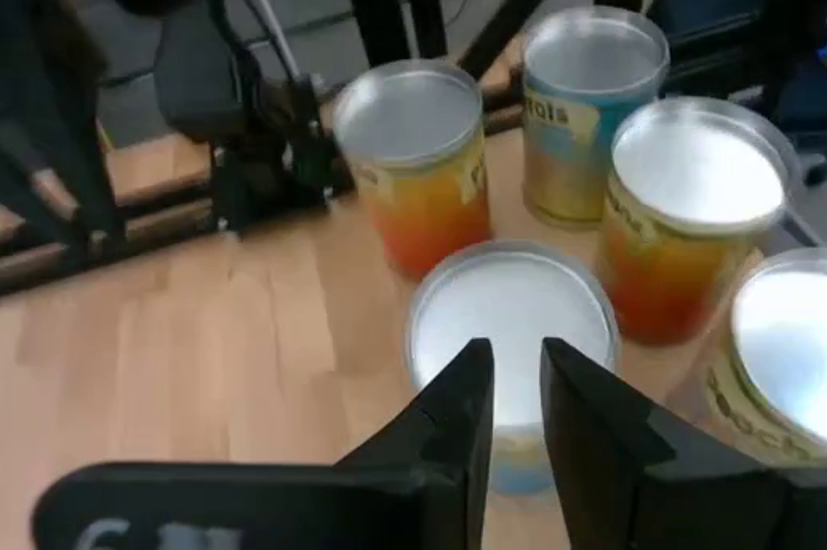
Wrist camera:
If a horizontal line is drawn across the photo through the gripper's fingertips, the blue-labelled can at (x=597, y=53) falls above it.
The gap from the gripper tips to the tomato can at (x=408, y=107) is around 16 centimeters.
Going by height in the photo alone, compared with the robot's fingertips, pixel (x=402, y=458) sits lower.
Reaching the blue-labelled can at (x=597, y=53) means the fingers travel 5 centimeters right, 7 centimeters up and 17 centimeters forward.
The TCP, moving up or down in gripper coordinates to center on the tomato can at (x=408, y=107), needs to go 4 centimeters up.
